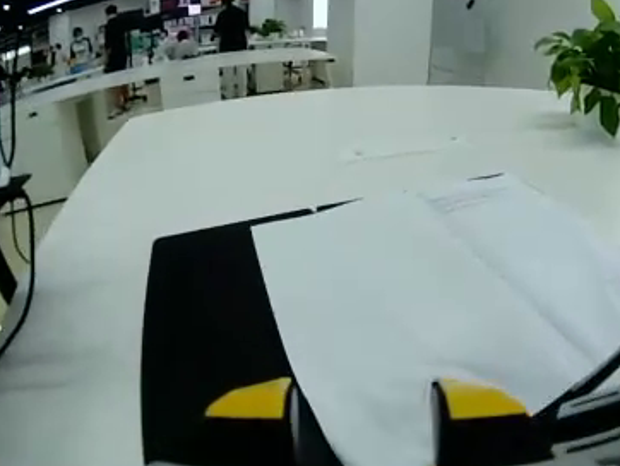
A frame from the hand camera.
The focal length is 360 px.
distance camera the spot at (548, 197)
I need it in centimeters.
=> 39.4 centimeters or so.
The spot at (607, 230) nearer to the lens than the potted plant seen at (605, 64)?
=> yes
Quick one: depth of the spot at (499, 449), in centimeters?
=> Roughly 6.5 centimeters from the viewpoint.
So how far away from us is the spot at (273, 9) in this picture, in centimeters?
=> It's about 598.9 centimeters away.
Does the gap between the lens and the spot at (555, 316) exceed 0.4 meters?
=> no
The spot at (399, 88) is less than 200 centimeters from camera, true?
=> yes
